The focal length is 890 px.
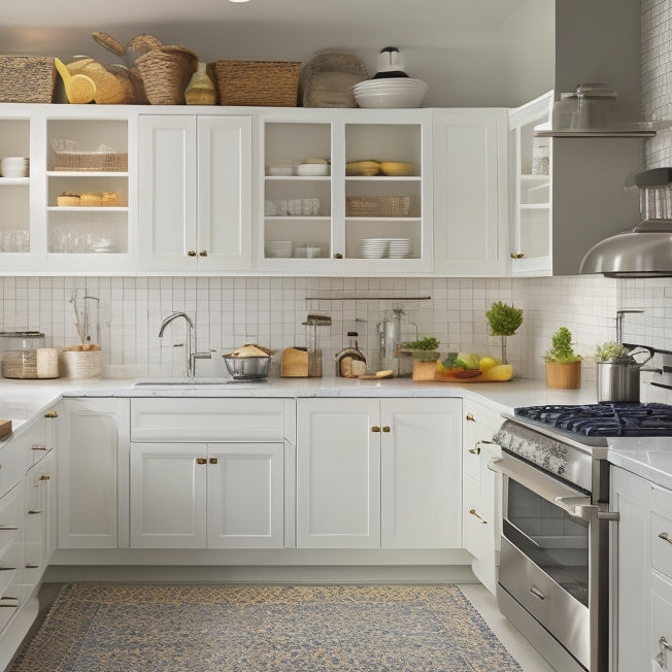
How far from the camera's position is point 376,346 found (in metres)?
4.89

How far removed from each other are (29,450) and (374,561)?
174 centimetres

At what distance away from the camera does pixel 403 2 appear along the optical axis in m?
4.21

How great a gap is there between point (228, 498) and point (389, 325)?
129 centimetres

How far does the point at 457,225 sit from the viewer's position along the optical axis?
4522 mm

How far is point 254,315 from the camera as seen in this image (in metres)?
4.87

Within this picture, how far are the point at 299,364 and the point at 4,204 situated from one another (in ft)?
5.61

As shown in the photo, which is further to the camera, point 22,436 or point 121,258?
point 121,258

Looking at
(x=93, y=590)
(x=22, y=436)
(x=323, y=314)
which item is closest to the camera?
(x=22, y=436)

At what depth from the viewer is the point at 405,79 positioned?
4.49m

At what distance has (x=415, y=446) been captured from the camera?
168 inches

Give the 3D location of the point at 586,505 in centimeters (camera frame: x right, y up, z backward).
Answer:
(76, -51, -273)

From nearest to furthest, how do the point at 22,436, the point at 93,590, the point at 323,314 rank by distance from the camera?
the point at 22,436, the point at 93,590, the point at 323,314

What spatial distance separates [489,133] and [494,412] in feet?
5.04

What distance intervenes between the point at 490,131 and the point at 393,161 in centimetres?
51

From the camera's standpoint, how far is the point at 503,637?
3.60 meters

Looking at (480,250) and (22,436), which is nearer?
(22,436)

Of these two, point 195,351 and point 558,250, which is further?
point 195,351

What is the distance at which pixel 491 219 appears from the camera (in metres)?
4.53

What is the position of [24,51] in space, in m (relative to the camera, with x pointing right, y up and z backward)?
(-1.67, 1.52, -4.73)

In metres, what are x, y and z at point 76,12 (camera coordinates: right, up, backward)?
(-1.25, 1.56, -4.27)

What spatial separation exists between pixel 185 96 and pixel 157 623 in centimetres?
252

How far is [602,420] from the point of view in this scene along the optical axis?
2.98 meters
